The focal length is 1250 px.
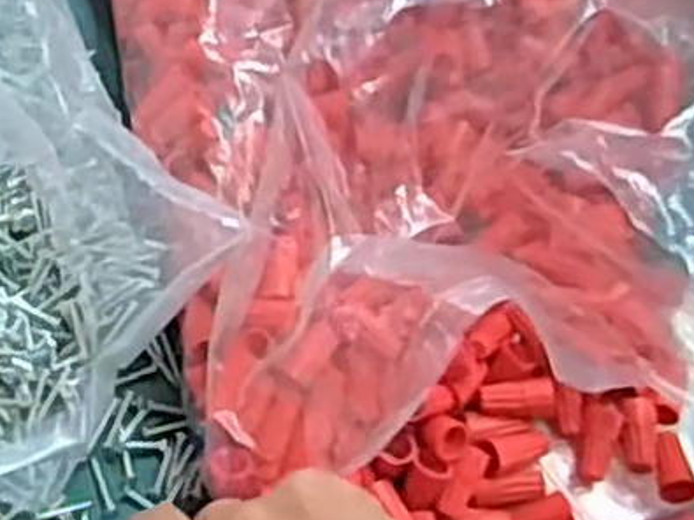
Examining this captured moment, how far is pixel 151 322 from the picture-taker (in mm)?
381

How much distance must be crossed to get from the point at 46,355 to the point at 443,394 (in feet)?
0.401

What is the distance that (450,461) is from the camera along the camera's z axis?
38.3 cm

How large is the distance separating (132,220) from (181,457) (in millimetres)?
78

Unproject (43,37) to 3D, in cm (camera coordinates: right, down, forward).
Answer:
(-10.2, -7.5, 41.0)

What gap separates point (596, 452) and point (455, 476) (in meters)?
0.045

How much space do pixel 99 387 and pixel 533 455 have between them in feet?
0.449

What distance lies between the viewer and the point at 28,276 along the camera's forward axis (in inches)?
15.52

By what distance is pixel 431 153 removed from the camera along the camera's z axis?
0.449 m

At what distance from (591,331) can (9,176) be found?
191mm

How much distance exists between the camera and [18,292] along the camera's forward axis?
39.1 centimetres

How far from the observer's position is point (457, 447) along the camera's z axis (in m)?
0.384

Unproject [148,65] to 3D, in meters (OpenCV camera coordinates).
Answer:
(-0.068, -0.067, 0.423)

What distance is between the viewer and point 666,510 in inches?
15.87

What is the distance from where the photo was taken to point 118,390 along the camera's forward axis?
0.396 metres

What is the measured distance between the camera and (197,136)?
1.311 feet

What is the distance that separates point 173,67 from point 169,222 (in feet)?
0.174

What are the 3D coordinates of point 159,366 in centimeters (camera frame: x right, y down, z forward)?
(-6.1, 3.4, 40.1)
